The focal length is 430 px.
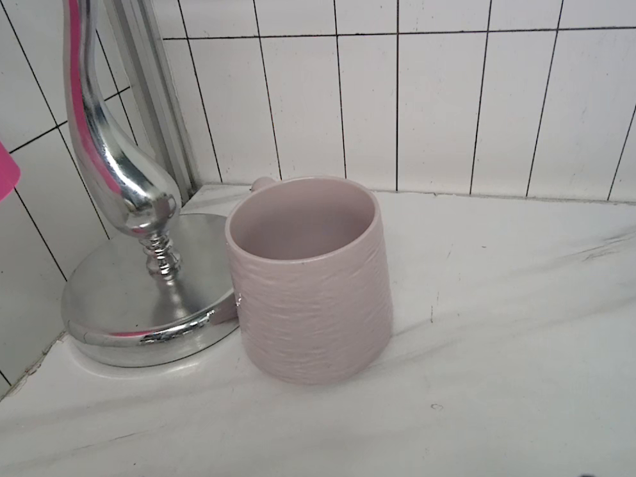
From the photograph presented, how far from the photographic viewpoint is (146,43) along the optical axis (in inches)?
17.66

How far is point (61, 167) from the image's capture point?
37.5cm

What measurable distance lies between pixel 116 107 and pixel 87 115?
0.645 feet

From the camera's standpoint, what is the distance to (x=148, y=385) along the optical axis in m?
0.265

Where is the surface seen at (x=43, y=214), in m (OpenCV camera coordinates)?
(-0.219, -0.017, 0.363)

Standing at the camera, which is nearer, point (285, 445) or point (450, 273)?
point (285, 445)

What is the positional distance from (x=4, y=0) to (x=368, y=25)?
0.280m

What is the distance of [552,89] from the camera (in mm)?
382

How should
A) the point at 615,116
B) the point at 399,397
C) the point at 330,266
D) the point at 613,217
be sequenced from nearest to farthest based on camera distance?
the point at 330,266 < the point at 399,397 < the point at 613,217 < the point at 615,116

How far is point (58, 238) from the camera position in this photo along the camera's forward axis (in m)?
0.374

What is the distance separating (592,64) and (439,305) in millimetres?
251

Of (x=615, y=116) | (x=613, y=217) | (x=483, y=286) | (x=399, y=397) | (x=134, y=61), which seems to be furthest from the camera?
(x=134, y=61)

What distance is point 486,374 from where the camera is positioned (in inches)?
9.65

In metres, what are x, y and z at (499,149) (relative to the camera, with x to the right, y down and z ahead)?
(0.181, -0.082, 0.420)

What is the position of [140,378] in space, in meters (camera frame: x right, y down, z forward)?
(-0.107, 0.081, 0.269)

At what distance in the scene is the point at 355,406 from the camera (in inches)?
9.32

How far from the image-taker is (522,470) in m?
0.200

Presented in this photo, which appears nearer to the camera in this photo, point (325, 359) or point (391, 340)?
point (325, 359)

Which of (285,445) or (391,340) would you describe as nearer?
(285,445)

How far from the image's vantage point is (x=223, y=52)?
445 mm

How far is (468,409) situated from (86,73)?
0.274 m

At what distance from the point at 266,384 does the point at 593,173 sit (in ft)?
1.193

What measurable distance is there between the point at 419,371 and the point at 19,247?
1.024 feet
